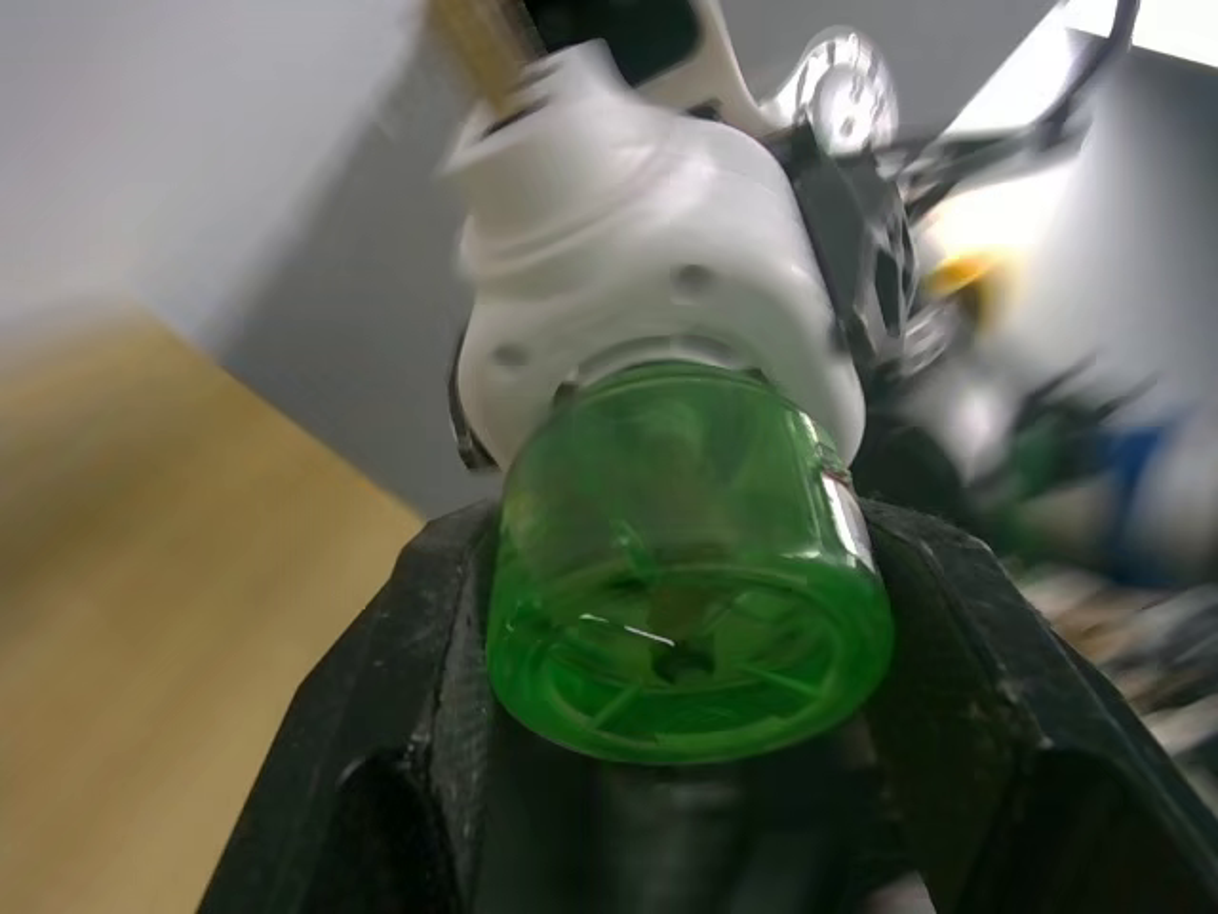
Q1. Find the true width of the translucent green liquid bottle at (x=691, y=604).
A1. 1.6 inches

